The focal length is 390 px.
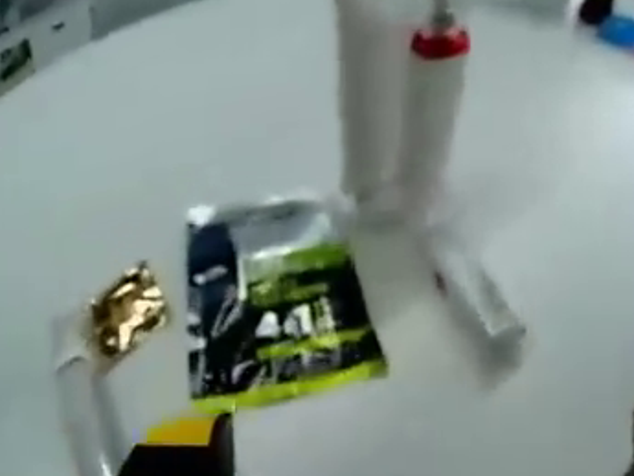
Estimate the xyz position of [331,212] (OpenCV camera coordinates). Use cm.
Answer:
(1.1, -1.9, 29.1)

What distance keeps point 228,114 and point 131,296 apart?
0.761 ft

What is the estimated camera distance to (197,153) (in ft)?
1.199

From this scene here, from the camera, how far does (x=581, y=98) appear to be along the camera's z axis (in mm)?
405

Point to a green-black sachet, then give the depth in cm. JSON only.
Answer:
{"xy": [276, 320], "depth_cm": 23.2}

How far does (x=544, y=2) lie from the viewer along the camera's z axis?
0.693 m

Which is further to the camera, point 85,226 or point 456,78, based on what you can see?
point 85,226

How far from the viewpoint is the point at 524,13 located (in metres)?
0.682

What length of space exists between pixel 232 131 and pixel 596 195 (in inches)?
14.05

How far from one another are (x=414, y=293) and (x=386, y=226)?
0.192 ft

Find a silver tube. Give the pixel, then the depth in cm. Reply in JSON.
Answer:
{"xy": [478, 296], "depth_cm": 19.8}

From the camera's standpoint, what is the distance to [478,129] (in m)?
0.356

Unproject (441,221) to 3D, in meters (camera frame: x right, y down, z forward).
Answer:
(0.091, -0.012, 0.276)

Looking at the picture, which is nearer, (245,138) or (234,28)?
(245,138)

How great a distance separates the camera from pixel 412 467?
169 mm

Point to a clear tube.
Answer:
(79, 403)

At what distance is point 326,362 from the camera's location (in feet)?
0.693

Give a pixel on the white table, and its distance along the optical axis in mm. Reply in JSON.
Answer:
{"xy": [603, 221], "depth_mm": 260}

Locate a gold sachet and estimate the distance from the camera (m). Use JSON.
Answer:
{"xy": [127, 309], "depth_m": 0.250}

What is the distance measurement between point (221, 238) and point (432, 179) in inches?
6.33

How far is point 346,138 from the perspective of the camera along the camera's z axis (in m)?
0.223

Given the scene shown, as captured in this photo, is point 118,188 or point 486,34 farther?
point 486,34

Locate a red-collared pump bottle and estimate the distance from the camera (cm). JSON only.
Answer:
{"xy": [432, 100], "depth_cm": 22.3}
